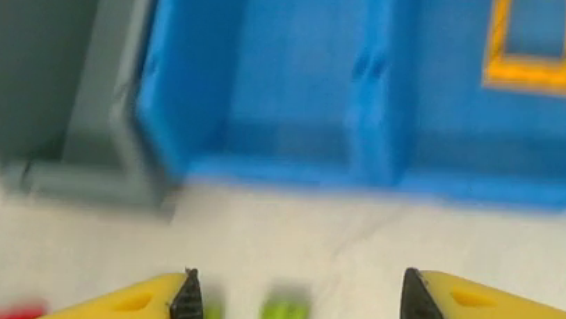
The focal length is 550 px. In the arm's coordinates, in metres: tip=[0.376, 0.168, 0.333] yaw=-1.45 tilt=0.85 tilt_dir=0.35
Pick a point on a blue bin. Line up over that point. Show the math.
Blue bin: pixel (314, 53)
Spot straight below the gripper: (417, 298)
Offset right in the image: about -0.065 m
Offset up in the image: about 0.191 m
Image right, in the arm's axes = (cos(yaw), sin(yaw)) = (cos(-1.45), sin(-1.45)) = (0.121, -0.993)
Image up, in the arm's axes = (-sin(yaw), cos(yaw)) = (0.993, 0.121)
Move = offset right * image right + offset up * image up = -0.065 * (0.121, -0.993) + 0.191 * (0.993, 0.121) = (0.182, 0.088) m
Target = tip + move = (0.376, 0.168) + (0.182, 0.088) = (0.558, 0.256) m
Distance to move = sqrt(0.182^2 + 0.088^2) = 0.202 m
Lined up to begin with (within 0.02 m)? 0.202 >= 0.02, so no
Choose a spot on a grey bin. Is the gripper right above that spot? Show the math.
Grey bin: pixel (52, 74)
Spot straight below the gripper: (417, 298)
Offset right in the image: about -0.297 m
Offset up in the image: about 0.189 m
Image right, in the arm's axes = (cos(yaw), sin(yaw)) = (cos(-1.45), sin(-1.45)) = (0.121, -0.993)
Image up, in the arm's axes = (-sin(yaw), cos(yaw)) = (0.993, 0.121)
Move = offset right * image right + offset up * image up = -0.297 * (0.121, -0.993) + 0.189 * (0.993, 0.121) = (0.152, 0.318) m
Target = tip + move = (0.376, 0.168) + (0.152, 0.318) = (0.528, 0.486) m
Distance to move = sqrt(0.152^2 + 0.318^2) = 0.352 m
Lined up (within 0.02 m)? 0.352 >= 0.02, so no
